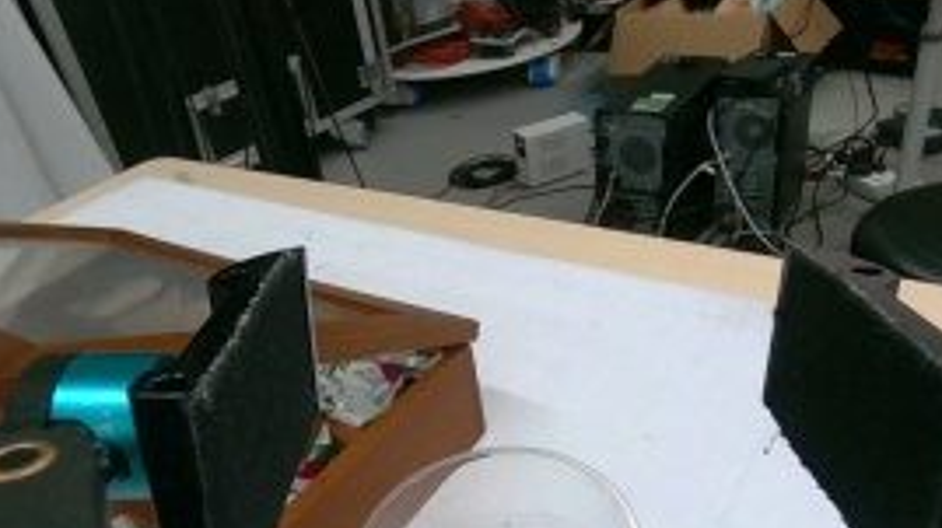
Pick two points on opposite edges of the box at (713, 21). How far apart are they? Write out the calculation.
True size ≈ 69.1 cm
Opposite edges: (612, 35), (828, 7)
Size in pixels = √((828 - 612)² + (35 - 7)²) = 218 px
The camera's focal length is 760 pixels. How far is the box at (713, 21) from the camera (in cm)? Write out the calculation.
Distance = focal length · true size / size in pixels = 760 · 69.1 / 218 = 240.9 cm
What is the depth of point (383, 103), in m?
2.90
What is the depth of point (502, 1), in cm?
303.2
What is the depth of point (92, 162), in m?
1.90
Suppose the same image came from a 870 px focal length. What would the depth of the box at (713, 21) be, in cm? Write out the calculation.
Distance = focal length · true size / size in pixels = 870 · 69.1 / 218 = 275.8 cm
